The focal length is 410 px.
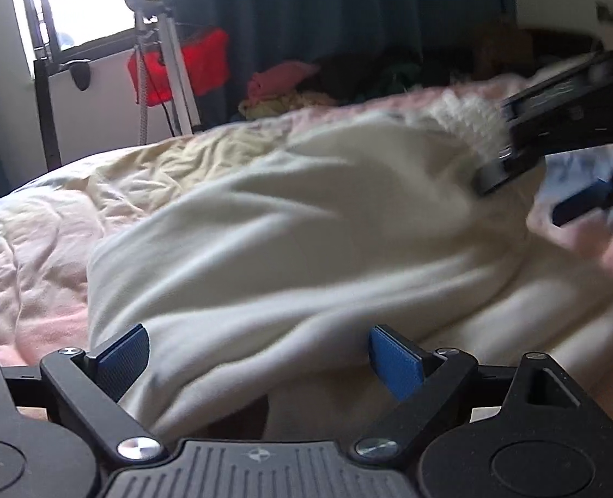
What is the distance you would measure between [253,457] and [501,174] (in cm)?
21.7

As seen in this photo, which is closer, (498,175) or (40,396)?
(40,396)

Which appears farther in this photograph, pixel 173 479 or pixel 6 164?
pixel 6 164

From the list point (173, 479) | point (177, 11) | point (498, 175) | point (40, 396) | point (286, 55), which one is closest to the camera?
point (173, 479)

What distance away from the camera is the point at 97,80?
1.535 m

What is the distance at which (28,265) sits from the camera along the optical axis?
35.7 centimetres

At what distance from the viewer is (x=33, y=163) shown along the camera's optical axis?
63.70 inches

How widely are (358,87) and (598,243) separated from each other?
124.2 centimetres

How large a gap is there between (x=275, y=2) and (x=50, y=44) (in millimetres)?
1086

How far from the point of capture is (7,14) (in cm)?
127.1

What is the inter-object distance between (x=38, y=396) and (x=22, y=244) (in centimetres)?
42.4

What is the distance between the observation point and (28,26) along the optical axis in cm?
138.2

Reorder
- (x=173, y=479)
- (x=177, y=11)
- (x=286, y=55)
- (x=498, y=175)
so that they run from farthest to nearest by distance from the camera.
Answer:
(x=286, y=55) → (x=177, y=11) → (x=498, y=175) → (x=173, y=479)

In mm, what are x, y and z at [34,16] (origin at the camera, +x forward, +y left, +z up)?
(1370, 1252, 1102)

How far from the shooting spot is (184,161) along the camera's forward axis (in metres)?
0.602

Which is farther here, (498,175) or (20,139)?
(20,139)

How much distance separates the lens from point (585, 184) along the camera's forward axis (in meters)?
0.428

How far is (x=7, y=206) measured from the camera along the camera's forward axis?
51.9 centimetres

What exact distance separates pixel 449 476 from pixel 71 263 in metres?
0.405

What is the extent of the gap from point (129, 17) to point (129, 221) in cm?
160.5

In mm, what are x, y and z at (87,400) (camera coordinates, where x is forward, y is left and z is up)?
(72, 44, -32)

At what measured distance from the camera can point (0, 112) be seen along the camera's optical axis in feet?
4.782

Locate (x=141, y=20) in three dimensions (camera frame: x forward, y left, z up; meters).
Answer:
(1.042, 0.491, 0.708)
